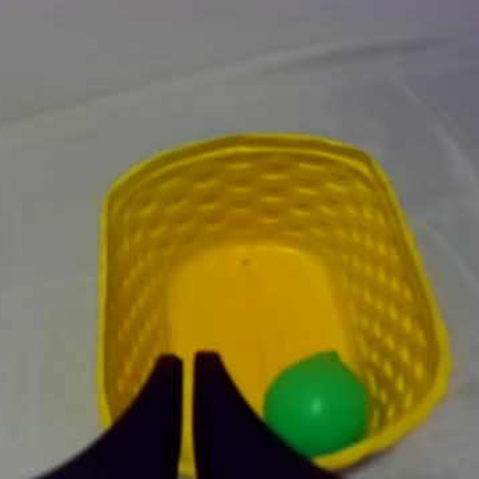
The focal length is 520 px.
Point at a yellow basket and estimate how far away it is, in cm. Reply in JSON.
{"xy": [262, 272], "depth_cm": 37.6}
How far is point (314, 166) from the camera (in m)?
0.33
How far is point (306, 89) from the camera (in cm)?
51.1
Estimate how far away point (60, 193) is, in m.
0.45
